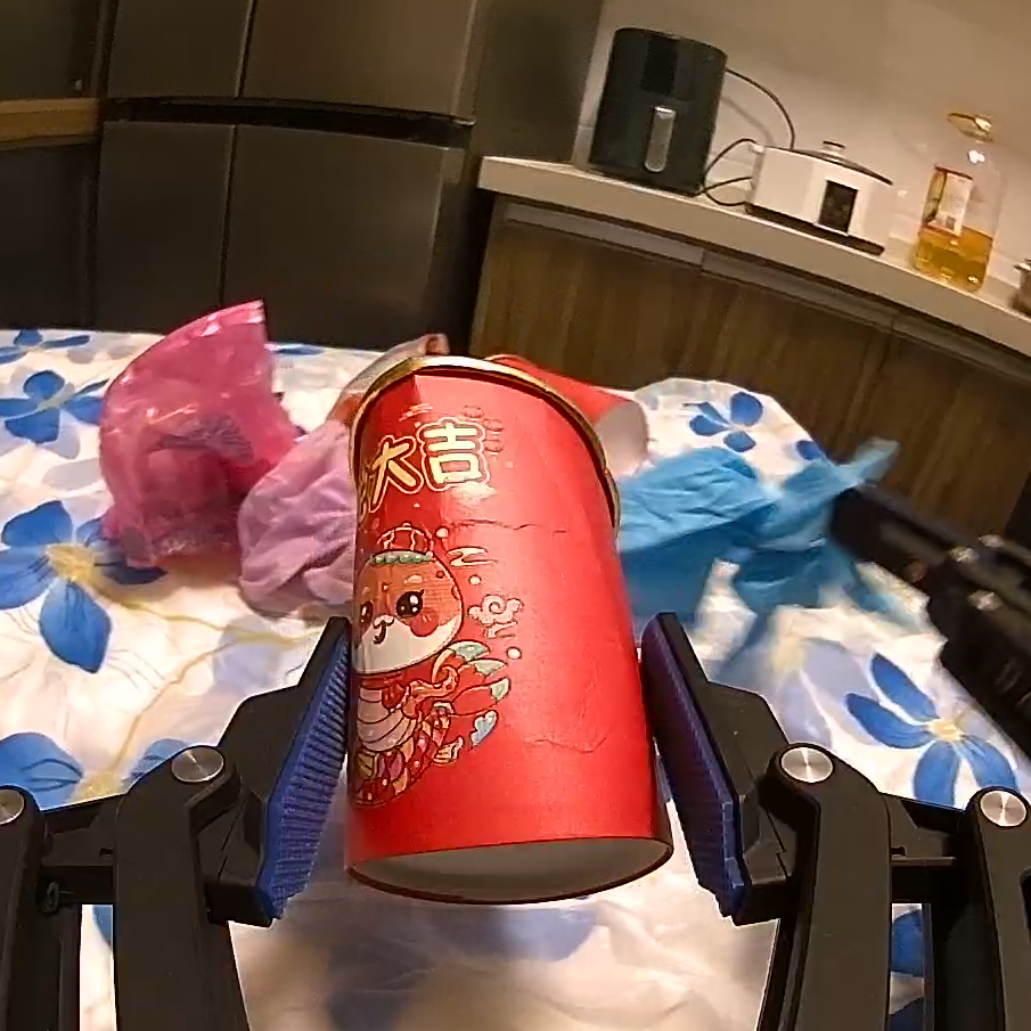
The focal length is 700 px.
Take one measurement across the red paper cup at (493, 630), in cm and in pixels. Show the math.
True span: about 4.4 cm
Edge pixels: (354, 628), (630, 632)
Span in pixels = sqrt((630 - 354)^2 + (632 - 628)^2) = 276 px
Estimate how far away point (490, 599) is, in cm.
10.1
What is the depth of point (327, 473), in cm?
26.9
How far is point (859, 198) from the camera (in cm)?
101.6
